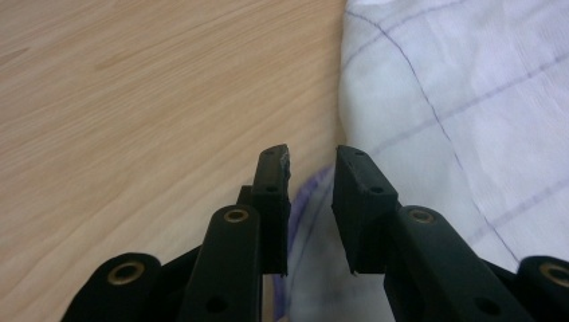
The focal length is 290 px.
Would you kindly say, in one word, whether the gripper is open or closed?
Open
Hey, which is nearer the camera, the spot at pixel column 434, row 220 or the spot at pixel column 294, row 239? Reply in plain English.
It's the spot at pixel column 434, row 220.
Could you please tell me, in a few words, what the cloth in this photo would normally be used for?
Wiping or drying things
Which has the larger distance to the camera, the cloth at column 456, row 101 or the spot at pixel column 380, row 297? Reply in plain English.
It's the cloth at column 456, row 101.
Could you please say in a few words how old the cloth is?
I can't tell from the photo
